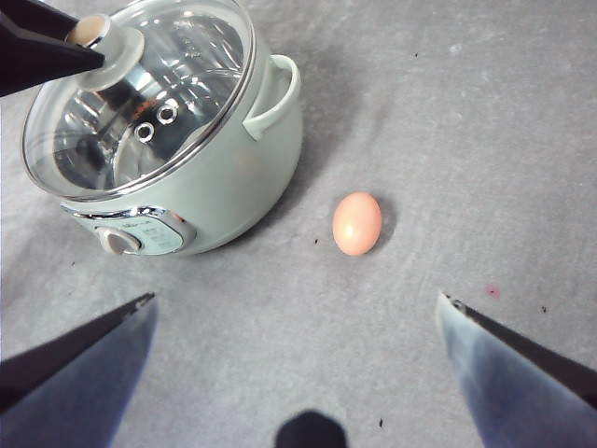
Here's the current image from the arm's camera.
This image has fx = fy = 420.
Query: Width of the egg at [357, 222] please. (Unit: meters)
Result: about 0.042 meters
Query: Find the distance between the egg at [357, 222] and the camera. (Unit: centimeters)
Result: about 35.4 centimeters
